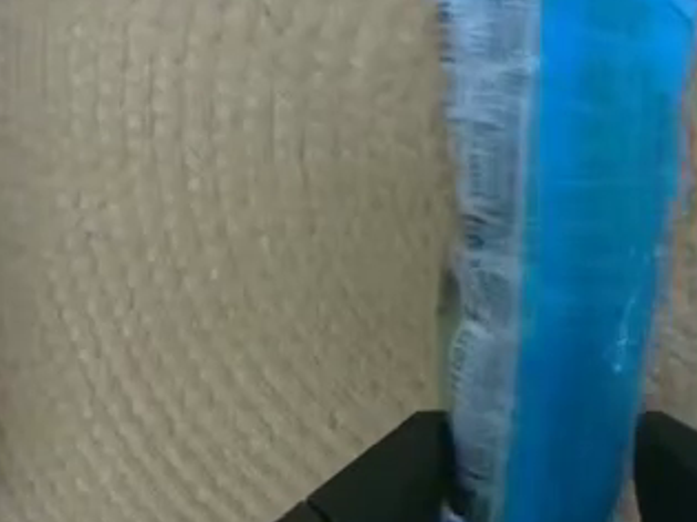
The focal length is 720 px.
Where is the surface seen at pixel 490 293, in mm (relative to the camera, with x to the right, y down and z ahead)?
(18, 4, 89)

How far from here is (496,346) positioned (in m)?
0.088

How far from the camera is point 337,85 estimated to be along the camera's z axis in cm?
11.8

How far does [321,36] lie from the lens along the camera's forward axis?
0.118m

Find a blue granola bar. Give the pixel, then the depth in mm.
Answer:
[591, 290], 86 mm

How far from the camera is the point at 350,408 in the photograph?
124mm

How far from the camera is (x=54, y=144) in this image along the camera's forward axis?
0.449ft

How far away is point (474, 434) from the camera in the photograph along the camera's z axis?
9.2 centimetres

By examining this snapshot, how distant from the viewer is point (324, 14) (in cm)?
11.7

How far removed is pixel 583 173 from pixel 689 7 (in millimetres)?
27

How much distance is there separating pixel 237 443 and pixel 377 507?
2.53 inches

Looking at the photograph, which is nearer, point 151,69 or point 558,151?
point 558,151

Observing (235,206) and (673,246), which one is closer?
(673,246)

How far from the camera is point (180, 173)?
0.129 m

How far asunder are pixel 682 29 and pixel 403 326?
0.061m

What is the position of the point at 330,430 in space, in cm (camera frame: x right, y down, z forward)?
(-0.3, 2.9, 12.5)

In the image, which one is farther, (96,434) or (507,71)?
(96,434)
